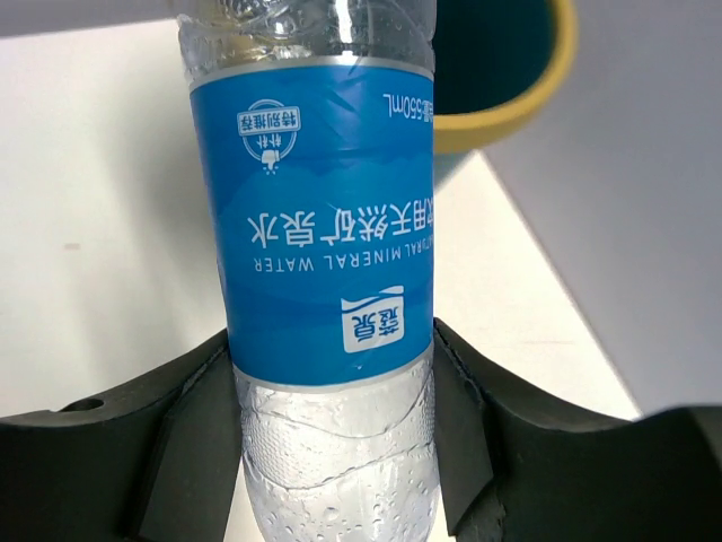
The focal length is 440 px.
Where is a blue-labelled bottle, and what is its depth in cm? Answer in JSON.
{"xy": [311, 90], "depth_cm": 8.3}
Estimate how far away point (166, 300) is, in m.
0.415
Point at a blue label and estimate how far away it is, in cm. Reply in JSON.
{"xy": [317, 153], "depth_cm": 8.6}
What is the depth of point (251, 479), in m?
0.118
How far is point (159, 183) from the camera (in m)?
0.452
